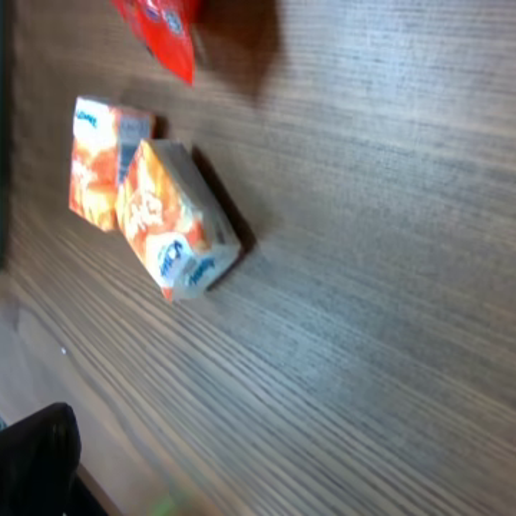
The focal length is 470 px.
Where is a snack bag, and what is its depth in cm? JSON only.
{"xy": [174, 224], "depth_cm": 22.7}
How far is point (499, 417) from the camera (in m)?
0.17
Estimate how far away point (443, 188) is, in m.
0.17
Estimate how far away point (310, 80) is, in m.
0.20
